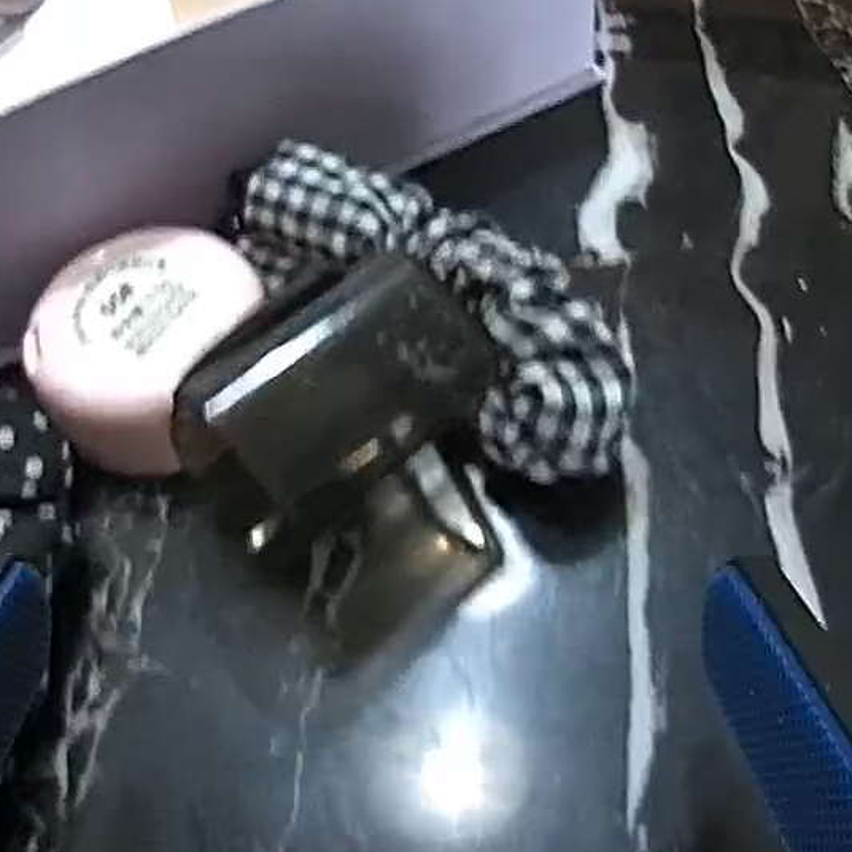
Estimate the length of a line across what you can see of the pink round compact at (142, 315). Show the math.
True span ≈ 5.0 cm
Endpoints: (76, 450), (185, 229)
Span in the image = sqrt((185 - 76)^2 + (450 - 229)^2) = 246 px
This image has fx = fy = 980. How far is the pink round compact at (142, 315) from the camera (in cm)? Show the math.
Depth = focal length * true span / span in the image = 980 * 5.0 / 246 = 19.9 cm
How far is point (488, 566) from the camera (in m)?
0.17
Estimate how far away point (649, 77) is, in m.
0.26
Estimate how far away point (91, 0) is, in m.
0.32
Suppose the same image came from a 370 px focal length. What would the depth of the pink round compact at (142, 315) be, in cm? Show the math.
Depth = focal length * true span / span in the image = 370 * 5.0 / 246 = 7.5 cm
